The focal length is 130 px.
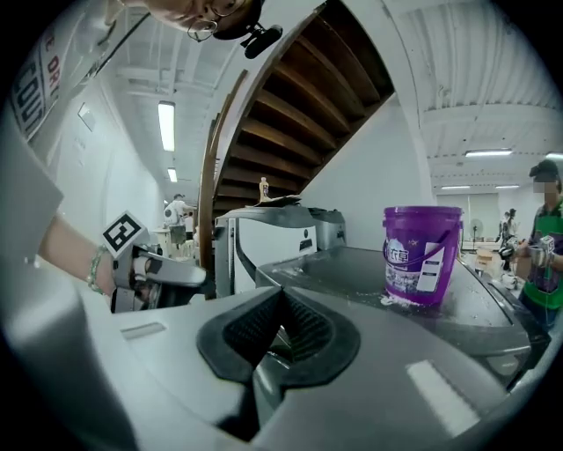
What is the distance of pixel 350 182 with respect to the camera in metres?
1.43

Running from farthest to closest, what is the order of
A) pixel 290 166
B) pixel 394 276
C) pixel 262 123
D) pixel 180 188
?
pixel 180 188 > pixel 290 166 > pixel 262 123 > pixel 394 276

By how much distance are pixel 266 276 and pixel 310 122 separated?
145.4 centimetres

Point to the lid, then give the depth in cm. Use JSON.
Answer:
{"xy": [369, 274], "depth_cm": 31.4}

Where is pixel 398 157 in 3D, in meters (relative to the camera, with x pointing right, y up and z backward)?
(1.174, 0.658, -1.039)

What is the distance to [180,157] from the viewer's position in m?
2.46

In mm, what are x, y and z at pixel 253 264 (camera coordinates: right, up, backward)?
(-153, -221, -649)

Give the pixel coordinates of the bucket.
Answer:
[421, 256]

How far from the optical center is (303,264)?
0.42m

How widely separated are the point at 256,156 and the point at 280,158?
0.32m

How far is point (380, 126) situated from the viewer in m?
1.12

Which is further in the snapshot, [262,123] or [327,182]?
[327,182]

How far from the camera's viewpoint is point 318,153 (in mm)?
1621

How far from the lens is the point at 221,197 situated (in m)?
1.64

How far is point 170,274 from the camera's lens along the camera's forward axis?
5.13 inches

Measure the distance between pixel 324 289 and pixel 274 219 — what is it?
1.429 feet

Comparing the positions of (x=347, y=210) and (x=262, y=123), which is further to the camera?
(x=347, y=210)

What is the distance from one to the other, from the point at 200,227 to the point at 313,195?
60.09 inches

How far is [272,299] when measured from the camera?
0.309ft
